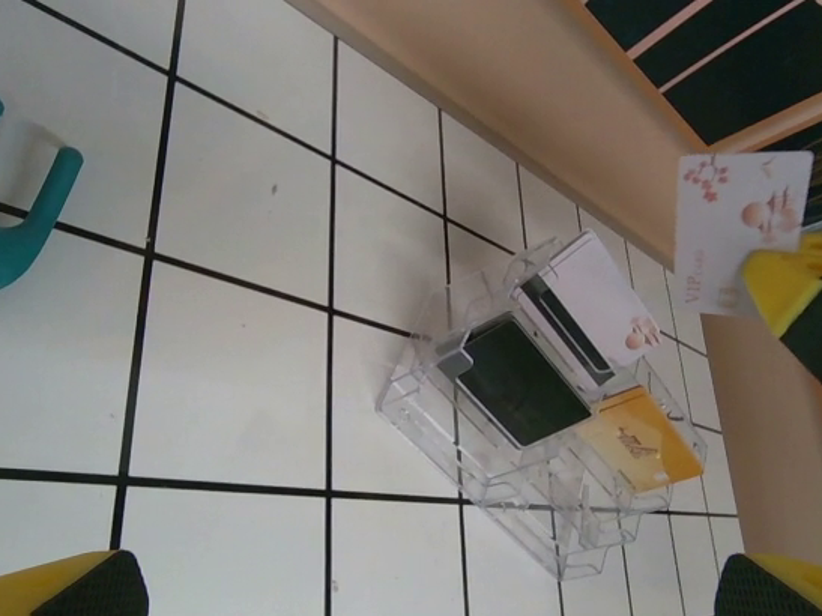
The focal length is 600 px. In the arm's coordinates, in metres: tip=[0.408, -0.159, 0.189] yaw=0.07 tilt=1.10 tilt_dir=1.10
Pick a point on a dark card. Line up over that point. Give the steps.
Dark card: at (520, 383)
Spot straight below the gripper: (65, 598)
Offset right in the picture ≈ 0.195 m
Offset up in the picture ≈ 0.120 m
Picture right, in the arm's axes = (cos(yaw), sin(yaw)) = (cos(0.07), sin(0.07)) = (0.998, 0.070)
Picture up, in the arm's axes = (-sin(yaw), cos(yaw)) = (-0.070, 0.998)
Move = offset right × picture right + offset up × picture up = 0.195 × (0.998, 0.070) + 0.120 × (-0.070, 0.998) = (0.186, 0.133) m
Target = tip + move = (0.408, -0.159) + (0.186, 0.133) = (0.594, -0.026) m
Distance to move = √(0.186² + 0.133²) = 0.229 m
Already lined up (within 0.02 m)? 0.229 ≥ 0.02, so no
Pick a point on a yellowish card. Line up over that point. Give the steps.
Yellowish card: at (636, 443)
Spot straight below the gripper: (65, 598)
Offset right in the picture ≈ 0.293 m
Offset up in the picture ≈ 0.101 m
Picture right, in the arm's axes = (cos(yaw), sin(yaw)) = (cos(0.07), sin(0.07)) = (0.998, 0.070)
Picture up, in the arm's axes = (-sin(yaw), cos(yaw)) = (-0.070, 0.998)
Move = offset right × picture right + offset up × picture up = 0.293 × (0.998, 0.070) + 0.101 × (-0.070, 0.998) = (0.285, 0.121) m
Target = tip + move = (0.408, -0.159) + (0.285, 0.121) = (0.693, -0.038) m
Distance to move = √(0.285² + 0.121²) = 0.310 m
Already lined up (within 0.02 m)? 0.310 ≥ 0.02, so no
